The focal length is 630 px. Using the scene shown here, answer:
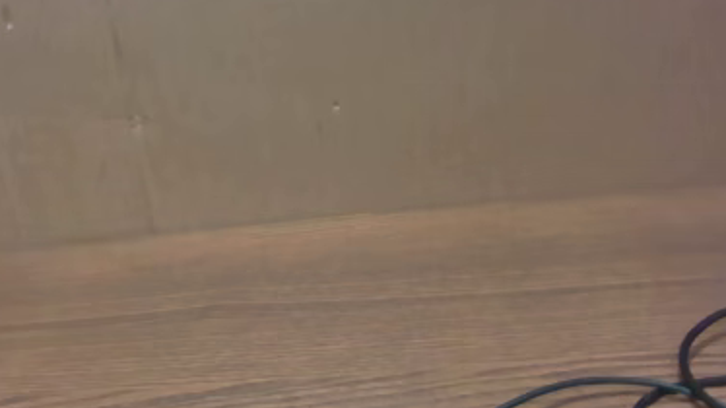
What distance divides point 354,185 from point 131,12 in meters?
0.26

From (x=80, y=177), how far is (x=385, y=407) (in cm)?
40.5

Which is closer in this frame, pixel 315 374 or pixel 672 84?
pixel 315 374

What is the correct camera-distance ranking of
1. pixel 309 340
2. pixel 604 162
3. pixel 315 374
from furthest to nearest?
pixel 604 162, pixel 309 340, pixel 315 374

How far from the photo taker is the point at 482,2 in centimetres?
57.9

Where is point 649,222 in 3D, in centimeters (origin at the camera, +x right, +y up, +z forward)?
(24.4, -1.7, 58.5)

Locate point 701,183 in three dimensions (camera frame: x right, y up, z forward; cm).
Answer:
(32.0, 1.8, 65.4)

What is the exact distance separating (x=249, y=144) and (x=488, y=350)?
0.31 meters

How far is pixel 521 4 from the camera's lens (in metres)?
0.58

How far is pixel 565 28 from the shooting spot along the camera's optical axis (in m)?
0.59

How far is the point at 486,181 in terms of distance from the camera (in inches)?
25.19

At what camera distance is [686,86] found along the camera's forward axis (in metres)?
0.62

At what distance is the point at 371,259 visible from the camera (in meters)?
0.55

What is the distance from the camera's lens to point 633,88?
2.028ft

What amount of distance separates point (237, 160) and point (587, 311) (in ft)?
1.11

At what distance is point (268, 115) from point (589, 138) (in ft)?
0.99

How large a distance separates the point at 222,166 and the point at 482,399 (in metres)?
0.35

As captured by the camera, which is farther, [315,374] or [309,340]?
[309,340]

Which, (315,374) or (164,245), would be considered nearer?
(315,374)

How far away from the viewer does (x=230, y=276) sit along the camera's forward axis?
1.760 feet

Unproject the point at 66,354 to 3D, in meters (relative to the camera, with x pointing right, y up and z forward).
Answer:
(-0.220, -0.111, 0.436)

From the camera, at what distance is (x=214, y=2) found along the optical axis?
1.835 feet

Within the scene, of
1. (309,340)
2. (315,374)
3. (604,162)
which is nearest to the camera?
(315,374)
